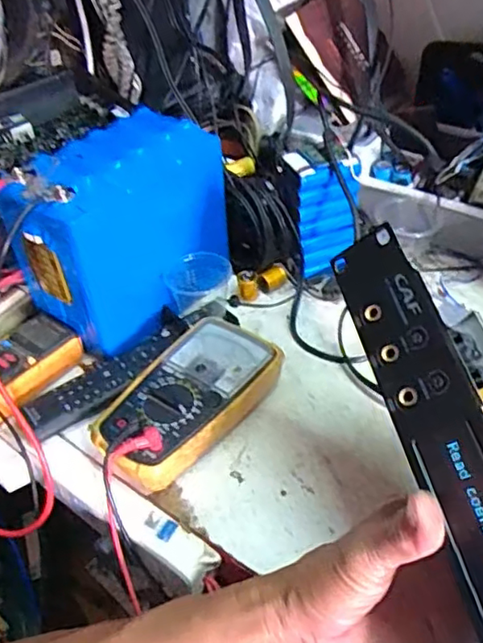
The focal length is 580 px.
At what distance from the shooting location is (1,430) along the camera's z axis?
1.656 feet

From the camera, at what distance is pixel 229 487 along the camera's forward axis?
452 millimetres

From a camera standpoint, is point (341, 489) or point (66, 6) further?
point (66, 6)

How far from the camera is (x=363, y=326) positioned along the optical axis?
34.1 centimetres

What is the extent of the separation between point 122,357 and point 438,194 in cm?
37.0

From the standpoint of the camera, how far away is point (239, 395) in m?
0.472

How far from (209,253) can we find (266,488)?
0.236 metres

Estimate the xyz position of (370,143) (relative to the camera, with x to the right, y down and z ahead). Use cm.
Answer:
(14.4, -19.9, 65.8)

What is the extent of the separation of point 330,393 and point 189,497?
158mm

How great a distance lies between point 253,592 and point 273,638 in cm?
2.7

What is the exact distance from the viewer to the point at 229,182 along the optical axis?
0.602m

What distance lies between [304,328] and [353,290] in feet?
0.737

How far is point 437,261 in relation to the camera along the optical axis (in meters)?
0.648

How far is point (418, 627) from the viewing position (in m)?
0.346

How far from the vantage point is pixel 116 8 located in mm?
712

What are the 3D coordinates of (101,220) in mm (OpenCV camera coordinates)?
(-118, -85, 489)

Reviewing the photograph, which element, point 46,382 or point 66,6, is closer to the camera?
point 46,382

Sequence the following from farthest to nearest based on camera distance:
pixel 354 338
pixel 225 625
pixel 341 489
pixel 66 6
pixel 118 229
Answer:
pixel 66 6 > pixel 354 338 > pixel 118 229 > pixel 341 489 > pixel 225 625

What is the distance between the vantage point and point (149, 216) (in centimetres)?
51.0

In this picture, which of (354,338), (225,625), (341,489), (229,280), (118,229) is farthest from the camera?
(229,280)

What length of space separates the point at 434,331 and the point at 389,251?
5.9 cm

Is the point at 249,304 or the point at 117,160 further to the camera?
the point at 249,304

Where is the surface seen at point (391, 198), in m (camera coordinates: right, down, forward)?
(0.158, -0.130, 0.621)
